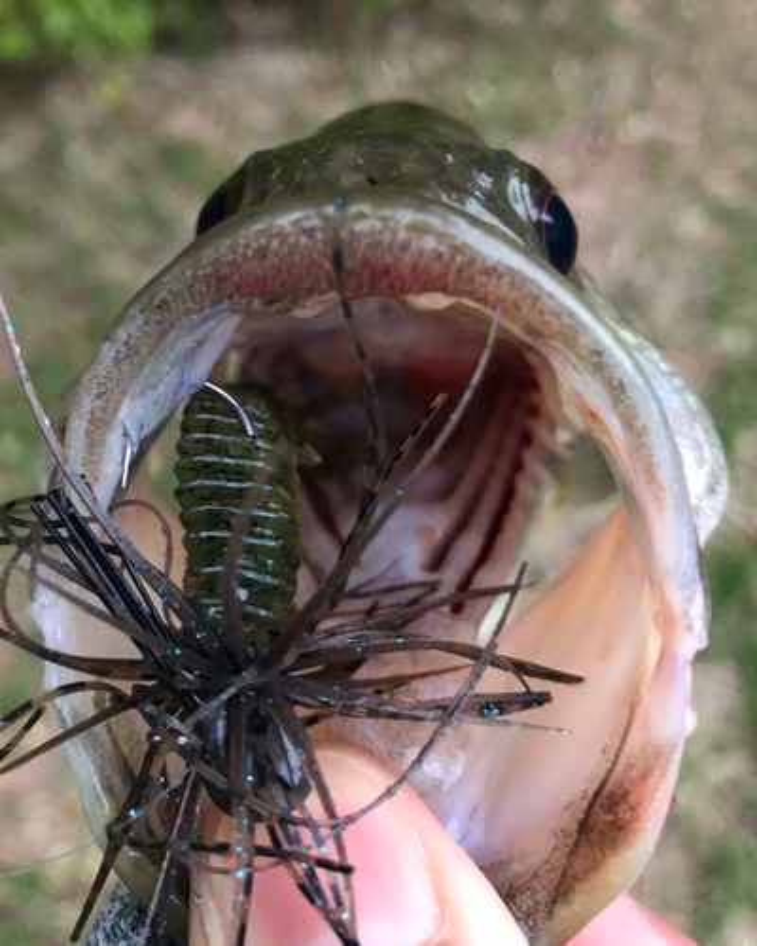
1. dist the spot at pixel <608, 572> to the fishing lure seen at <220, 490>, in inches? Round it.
approximately 2 in
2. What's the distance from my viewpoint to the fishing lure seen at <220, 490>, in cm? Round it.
approximately 18 cm
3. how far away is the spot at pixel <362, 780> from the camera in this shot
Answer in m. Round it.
approximately 0.18 m
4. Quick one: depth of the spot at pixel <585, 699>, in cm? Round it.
approximately 19 cm
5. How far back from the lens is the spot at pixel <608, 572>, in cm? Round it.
approximately 19 cm
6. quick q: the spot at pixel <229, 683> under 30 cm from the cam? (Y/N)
Y
